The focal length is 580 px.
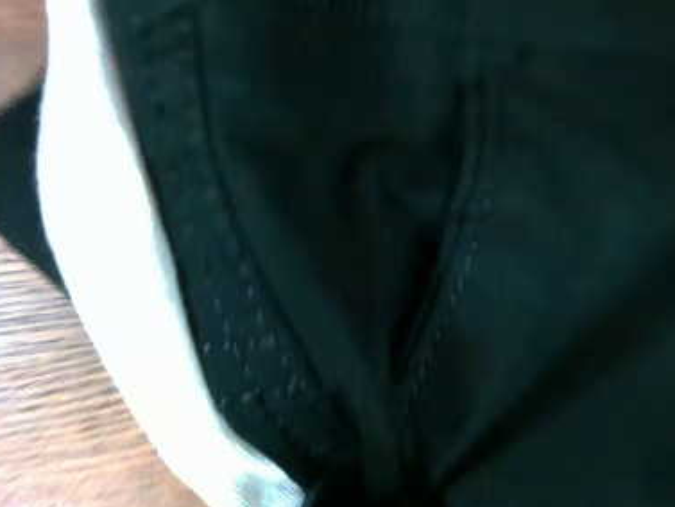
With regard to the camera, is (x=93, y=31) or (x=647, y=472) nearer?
(x=93, y=31)

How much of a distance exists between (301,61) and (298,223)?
0.034 metres

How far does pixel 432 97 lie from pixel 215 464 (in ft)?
0.296

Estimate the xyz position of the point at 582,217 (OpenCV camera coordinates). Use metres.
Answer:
(0.059, -0.009, 0.136)

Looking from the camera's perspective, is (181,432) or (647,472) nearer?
(181,432)

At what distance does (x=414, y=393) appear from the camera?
0.423 ft

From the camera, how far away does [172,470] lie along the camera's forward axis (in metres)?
0.125

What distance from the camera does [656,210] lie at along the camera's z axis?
138mm

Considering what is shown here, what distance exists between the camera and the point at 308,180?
0.127 m

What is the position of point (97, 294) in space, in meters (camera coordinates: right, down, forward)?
(-0.047, 0.008, 0.117)

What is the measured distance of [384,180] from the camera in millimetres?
130

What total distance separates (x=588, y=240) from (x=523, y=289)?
20 millimetres

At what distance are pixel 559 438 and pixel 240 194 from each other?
0.095 meters

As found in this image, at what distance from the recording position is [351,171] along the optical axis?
0.129 meters

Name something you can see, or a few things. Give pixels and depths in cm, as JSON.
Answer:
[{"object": "black fabric", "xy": [666, 224], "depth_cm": 13.8}]

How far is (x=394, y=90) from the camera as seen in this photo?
0.128 meters

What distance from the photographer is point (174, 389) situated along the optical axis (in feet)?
0.388
